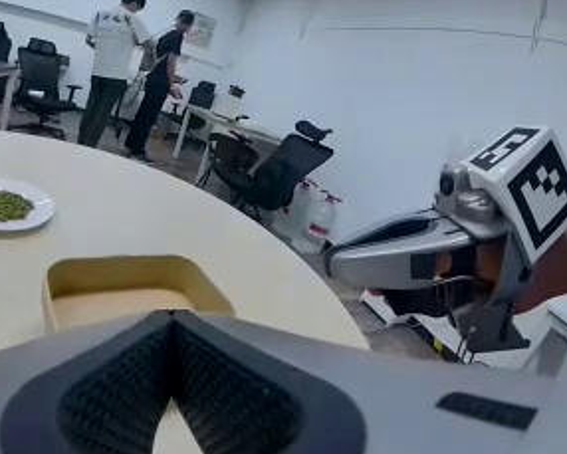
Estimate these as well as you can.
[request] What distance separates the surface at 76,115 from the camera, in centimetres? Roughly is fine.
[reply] 351 centimetres
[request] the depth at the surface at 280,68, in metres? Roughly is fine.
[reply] 3.80 metres
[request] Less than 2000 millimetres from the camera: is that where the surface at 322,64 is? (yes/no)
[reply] no
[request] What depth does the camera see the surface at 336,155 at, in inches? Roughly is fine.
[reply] 122 inches
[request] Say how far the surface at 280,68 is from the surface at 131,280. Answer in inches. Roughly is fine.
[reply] 162 inches
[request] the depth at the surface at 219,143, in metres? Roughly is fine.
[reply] 2.72 metres
